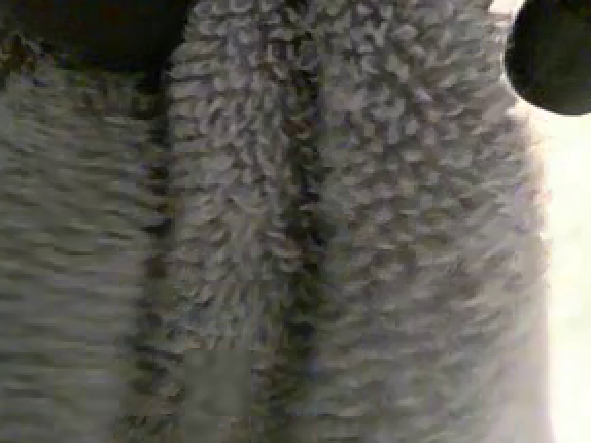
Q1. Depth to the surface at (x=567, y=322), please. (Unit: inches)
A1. 21.7 inches

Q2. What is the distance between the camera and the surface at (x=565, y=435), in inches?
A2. 21.1 inches

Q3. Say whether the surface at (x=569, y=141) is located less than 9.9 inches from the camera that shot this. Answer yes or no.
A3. no

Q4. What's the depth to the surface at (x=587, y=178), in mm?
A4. 562 millimetres

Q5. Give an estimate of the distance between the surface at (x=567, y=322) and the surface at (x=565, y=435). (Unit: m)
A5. 0.071 metres

